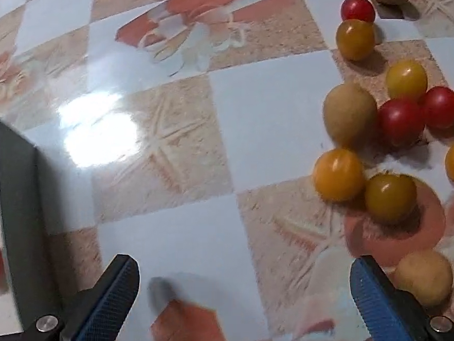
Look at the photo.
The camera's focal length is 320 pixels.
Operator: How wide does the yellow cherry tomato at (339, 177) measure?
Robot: 2.1 centimeters.
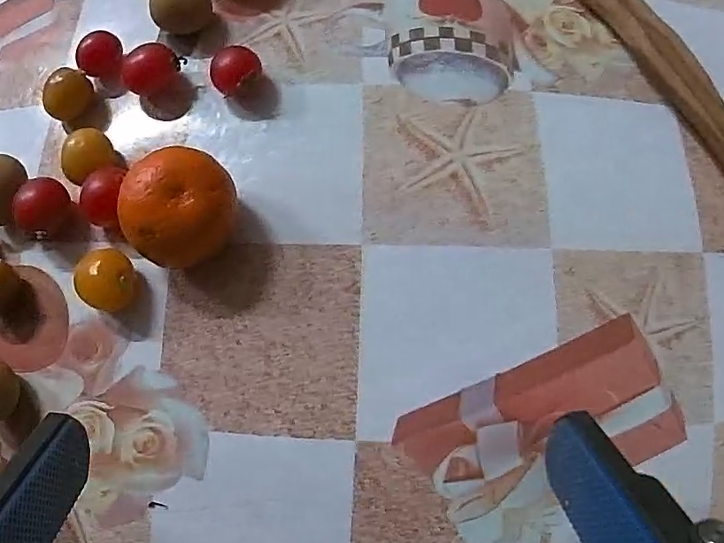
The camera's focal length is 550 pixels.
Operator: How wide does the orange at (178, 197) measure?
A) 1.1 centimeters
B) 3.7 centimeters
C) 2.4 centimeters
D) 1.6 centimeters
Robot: B)
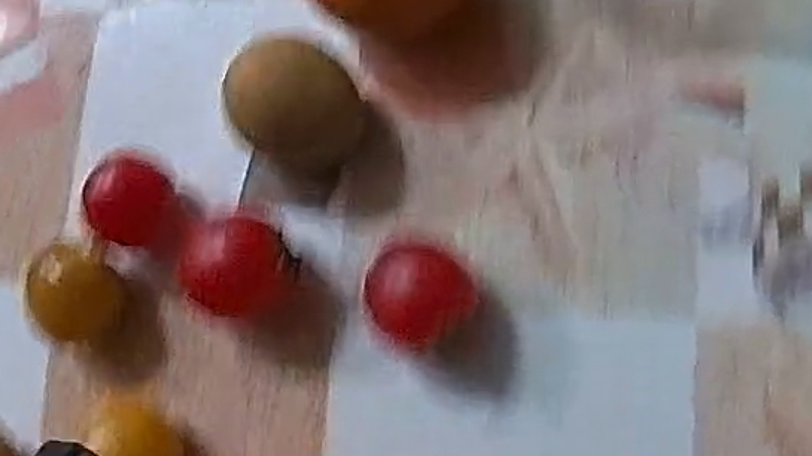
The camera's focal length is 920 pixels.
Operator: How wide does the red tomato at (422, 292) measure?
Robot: 1.8 centimeters.
